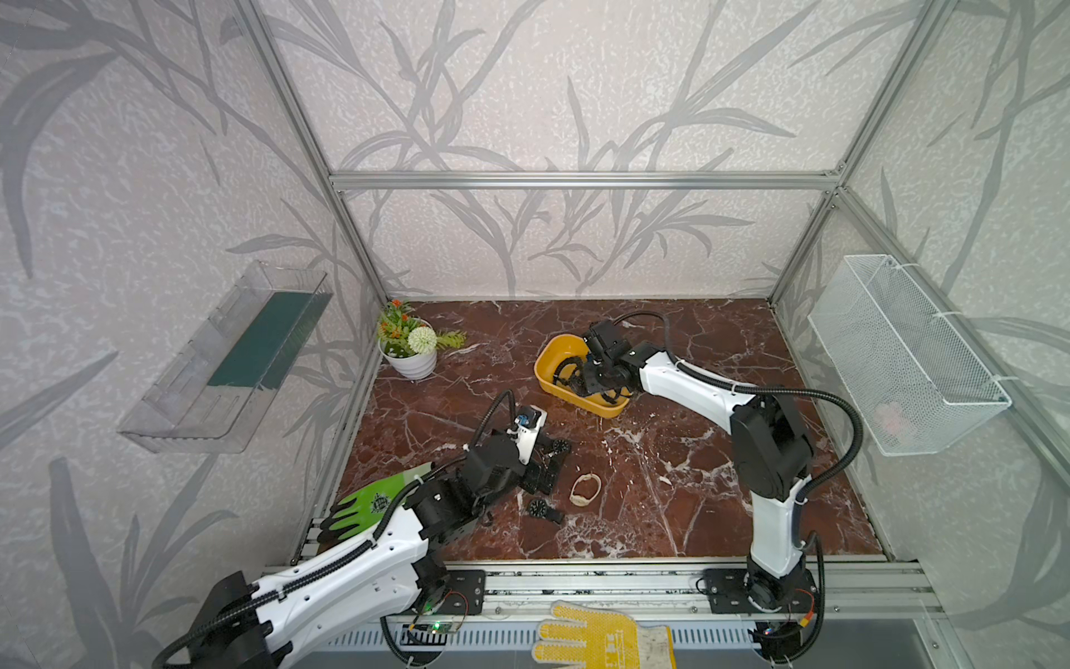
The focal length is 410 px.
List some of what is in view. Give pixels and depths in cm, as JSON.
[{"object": "beige strap watch", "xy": [580, 500], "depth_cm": 83.9}, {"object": "aluminium front rail", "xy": [442, 591], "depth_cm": 66.3}, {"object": "potted artificial plant", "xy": [409, 344], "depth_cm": 94.0}]
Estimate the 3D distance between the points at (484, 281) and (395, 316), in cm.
33.8
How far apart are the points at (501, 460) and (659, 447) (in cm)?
48.1
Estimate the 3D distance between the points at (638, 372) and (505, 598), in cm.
48.8
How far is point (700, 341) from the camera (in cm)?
113.5
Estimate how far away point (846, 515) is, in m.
0.842
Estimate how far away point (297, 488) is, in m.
0.880
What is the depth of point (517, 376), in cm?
105.8
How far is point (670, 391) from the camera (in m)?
0.629
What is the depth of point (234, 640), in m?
0.400
